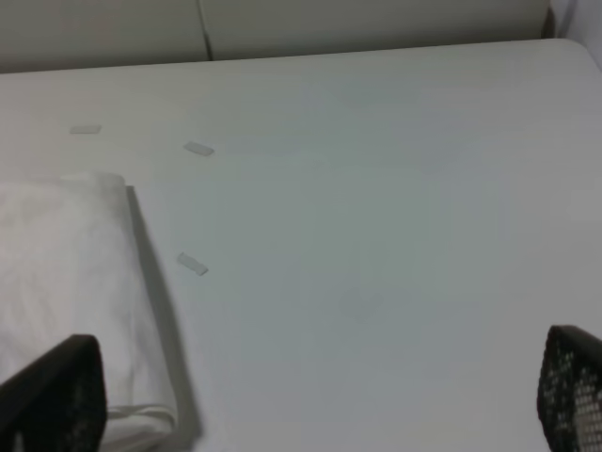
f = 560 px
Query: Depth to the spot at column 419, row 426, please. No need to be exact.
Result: 34 centimetres
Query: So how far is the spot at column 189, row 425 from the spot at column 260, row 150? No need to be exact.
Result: 26 centimetres
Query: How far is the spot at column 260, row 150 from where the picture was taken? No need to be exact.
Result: 53 centimetres
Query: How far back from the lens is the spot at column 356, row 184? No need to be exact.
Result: 49 centimetres
